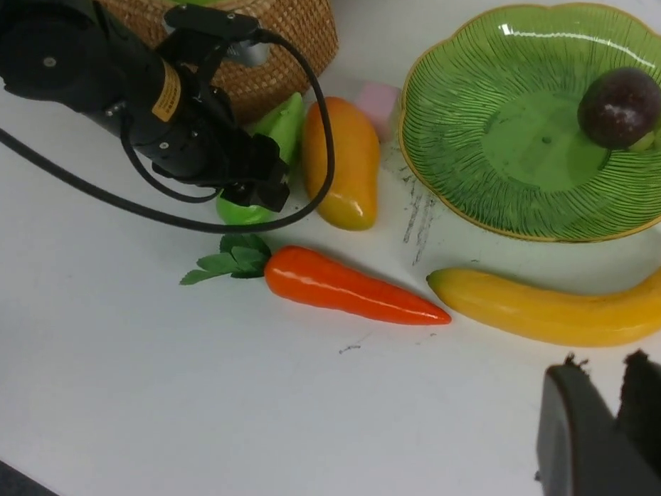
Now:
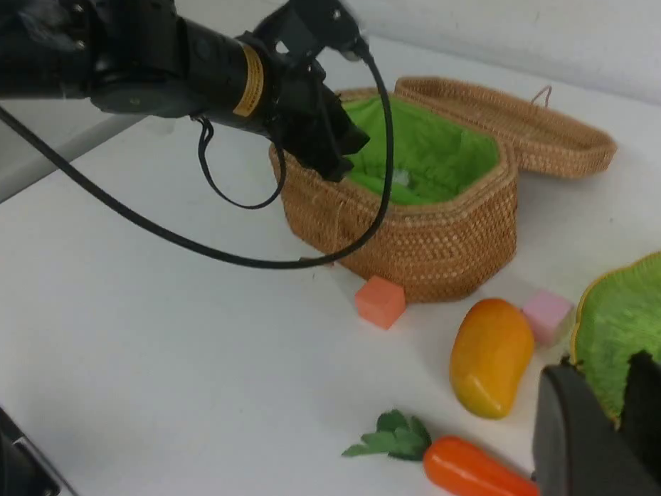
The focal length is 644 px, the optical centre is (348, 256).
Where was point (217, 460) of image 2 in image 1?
[55, 322]
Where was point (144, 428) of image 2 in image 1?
out of view
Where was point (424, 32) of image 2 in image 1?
out of view
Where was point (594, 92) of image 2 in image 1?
out of view
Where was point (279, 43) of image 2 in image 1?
moved
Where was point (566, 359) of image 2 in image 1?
[397, 150]
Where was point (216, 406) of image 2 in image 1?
[42, 268]
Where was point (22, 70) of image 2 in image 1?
moved
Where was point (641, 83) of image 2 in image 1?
out of view
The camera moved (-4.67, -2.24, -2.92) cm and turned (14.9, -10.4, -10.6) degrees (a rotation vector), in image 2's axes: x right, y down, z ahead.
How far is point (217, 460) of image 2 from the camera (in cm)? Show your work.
In image 1: (55, 322)
Lens distortion: small
Without the rotation = (55, 322) rotated by (-14.9, 10.4, 10.6) degrees = (154, 444)
Disparity in x = 154 − 217 = -63 px
Pixels from centre = 154 − 348 = -194 px
Depth = (focal length × move right − pixels from centre × move ahead) ÷ disparity = (644 × (-4.67) − (-194) × (-2.92)) ÷ (-63) = (-3007.48 − 566.48) ÷ (-63) = -3573.96 ÷ (-63) = 56.7 cm
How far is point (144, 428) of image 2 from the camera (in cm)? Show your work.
In image 1: out of view, so can't triangulate
Depth ≈ 61.3 cm
